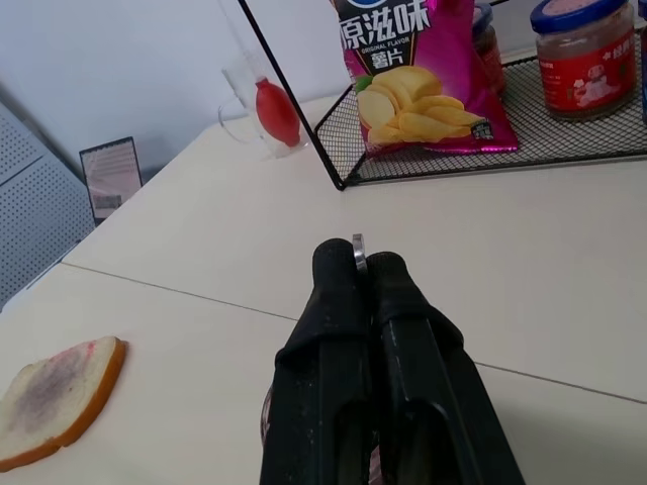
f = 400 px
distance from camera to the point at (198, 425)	0.253 m
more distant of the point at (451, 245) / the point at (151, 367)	The point at (151, 367)
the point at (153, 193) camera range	0.669 m
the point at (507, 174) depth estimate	0.297 m
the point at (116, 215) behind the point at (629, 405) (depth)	0.515 m
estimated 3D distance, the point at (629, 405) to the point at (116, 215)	0.707 m
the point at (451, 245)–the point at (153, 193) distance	0.550 m
